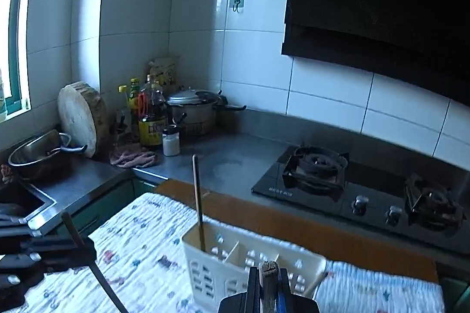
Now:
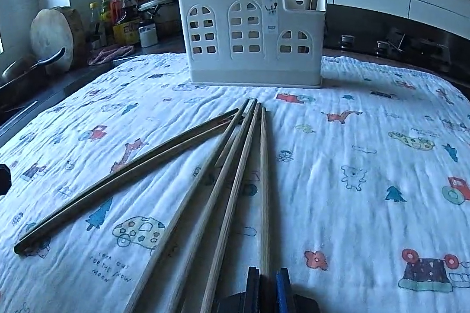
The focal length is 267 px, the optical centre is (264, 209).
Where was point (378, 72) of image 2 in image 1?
[366, 295]
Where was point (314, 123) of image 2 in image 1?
out of view
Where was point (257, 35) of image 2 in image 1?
hidden
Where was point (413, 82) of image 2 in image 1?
[395, 310]
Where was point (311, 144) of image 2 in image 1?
out of view
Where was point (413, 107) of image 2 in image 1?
out of view
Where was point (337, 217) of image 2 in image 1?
out of view
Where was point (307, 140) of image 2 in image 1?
out of view
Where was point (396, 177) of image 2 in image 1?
out of view
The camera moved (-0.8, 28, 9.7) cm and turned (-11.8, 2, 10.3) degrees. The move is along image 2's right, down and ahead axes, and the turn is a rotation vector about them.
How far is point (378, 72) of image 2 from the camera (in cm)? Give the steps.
Match in image 1: (366, 295)
Lens distortion: too large to triangulate
Depth by eye ≈ 40.6 cm
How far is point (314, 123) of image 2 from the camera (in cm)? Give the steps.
Match in image 1: out of view, so can't triangulate
Depth by eye ≈ 24.4 cm
